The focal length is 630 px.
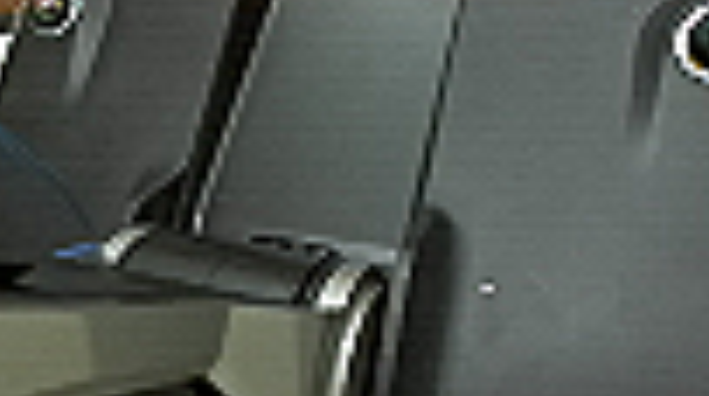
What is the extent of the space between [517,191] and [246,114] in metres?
0.24

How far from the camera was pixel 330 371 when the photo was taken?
335 mm

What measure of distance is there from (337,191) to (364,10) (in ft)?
0.54

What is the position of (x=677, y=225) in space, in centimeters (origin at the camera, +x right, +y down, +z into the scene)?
(20.6, 1.8, 39.0)

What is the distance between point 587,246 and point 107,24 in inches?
17.21

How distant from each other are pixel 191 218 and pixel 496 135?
240 mm

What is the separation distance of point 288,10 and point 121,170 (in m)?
0.20

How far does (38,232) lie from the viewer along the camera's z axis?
0.52m

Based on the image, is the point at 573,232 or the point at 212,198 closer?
the point at 573,232

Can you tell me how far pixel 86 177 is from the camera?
1.711ft

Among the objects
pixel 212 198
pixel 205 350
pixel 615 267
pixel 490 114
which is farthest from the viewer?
pixel 212 198

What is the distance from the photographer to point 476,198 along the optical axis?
0.42 m

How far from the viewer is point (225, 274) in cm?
36.1

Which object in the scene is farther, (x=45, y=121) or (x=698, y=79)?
(x=45, y=121)

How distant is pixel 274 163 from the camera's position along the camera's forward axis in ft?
1.66

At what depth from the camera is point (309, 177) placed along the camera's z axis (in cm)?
49.4

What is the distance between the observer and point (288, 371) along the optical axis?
1.010 feet

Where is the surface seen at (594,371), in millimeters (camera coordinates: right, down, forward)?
(149, 108, 381)

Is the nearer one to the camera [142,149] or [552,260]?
[552,260]

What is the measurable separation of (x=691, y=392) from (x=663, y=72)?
206 mm

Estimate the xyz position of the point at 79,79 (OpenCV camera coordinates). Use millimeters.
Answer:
(-234, -101, 550)

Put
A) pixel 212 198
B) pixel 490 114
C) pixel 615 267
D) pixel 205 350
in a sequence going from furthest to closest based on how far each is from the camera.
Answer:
pixel 212 198, pixel 490 114, pixel 615 267, pixel 205 350

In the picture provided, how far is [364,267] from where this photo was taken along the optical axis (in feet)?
1.19
